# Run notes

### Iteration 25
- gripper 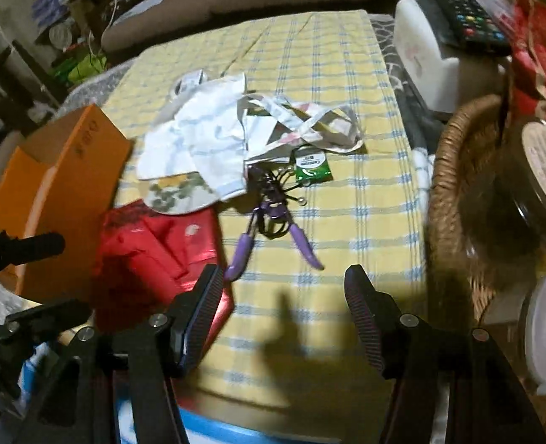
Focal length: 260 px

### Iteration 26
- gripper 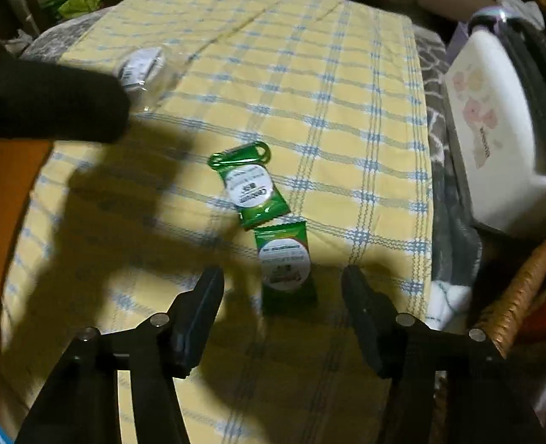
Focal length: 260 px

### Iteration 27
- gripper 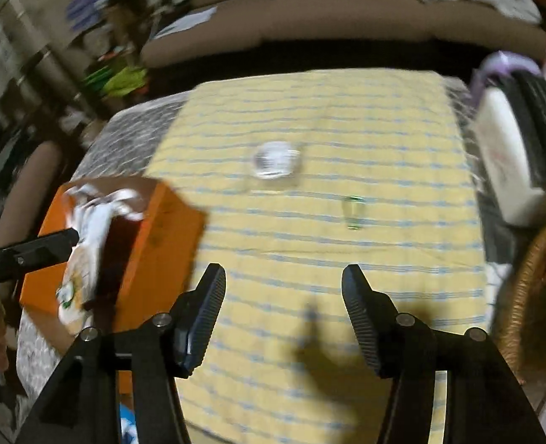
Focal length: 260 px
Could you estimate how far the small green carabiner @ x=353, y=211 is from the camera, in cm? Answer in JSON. {"result_cm": 33.5}
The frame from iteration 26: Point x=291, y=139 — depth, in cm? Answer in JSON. {"result_cm": 22.1}
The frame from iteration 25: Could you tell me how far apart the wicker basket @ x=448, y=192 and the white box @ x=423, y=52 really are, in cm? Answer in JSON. {"result_cm": 18.6}
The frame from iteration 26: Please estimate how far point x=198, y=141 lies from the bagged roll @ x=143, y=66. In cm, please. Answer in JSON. {"result_cm": 9.8}
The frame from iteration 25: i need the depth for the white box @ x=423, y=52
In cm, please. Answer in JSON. {"result_cm": 20.7}
